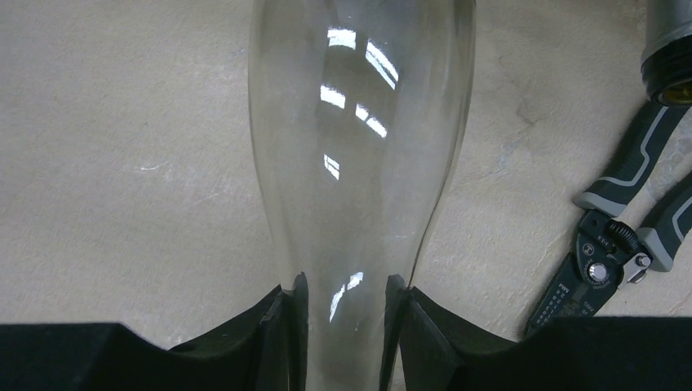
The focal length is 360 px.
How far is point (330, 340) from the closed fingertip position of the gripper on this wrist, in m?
0.04

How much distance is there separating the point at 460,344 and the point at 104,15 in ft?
0.76

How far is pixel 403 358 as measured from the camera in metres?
0.12

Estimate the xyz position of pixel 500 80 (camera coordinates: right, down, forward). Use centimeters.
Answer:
(8.0, -6.5, 19.1)

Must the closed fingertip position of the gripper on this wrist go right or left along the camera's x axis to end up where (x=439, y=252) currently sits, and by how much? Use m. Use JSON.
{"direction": "right", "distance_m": 0.046}

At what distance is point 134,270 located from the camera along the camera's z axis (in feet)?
0.56

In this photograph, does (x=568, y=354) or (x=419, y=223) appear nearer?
(x=568, y=354)

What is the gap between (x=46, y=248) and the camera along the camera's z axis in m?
0.17

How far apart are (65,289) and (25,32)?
136 millimetres

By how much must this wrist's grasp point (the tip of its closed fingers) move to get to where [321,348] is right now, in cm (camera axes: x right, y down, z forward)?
(-1.2, 3.4, 2.1)

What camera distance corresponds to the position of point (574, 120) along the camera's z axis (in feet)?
0.62

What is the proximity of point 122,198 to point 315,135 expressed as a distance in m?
0.10

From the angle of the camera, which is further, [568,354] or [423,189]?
[423,189]

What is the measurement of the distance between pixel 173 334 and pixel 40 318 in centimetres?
6.3

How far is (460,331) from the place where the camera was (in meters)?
0.09

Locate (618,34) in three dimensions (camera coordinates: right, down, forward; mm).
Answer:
(150, -93, 197)

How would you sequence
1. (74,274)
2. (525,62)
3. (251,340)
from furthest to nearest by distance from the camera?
(525,62), (74,274), (251,340)

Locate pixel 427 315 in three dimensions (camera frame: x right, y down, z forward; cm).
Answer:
(2.0, 3.2, 9.7)

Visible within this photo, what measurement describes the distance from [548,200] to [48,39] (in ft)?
0.90

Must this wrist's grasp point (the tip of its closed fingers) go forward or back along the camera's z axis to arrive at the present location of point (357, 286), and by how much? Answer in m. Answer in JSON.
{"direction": "forward", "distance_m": 0.025}

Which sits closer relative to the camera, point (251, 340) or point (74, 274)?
point (251, 340)

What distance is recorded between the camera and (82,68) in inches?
7.17

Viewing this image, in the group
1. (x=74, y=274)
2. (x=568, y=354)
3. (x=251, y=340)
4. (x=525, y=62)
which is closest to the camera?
(x=568, y=354)

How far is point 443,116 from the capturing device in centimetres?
18.5

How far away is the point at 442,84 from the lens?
186 mm

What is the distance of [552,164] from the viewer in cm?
18.6

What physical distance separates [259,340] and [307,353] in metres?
0.09
